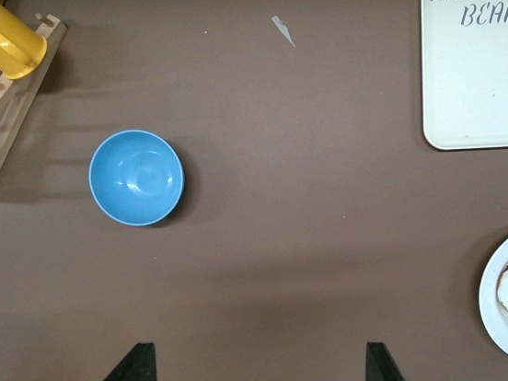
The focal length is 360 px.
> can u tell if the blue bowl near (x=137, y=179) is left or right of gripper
Left
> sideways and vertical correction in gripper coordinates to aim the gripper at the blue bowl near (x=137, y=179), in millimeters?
Left 214 millimeters, up 83 millimeters
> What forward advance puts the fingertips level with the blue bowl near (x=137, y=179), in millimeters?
384 millimeters
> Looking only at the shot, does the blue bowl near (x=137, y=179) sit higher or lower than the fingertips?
Higher
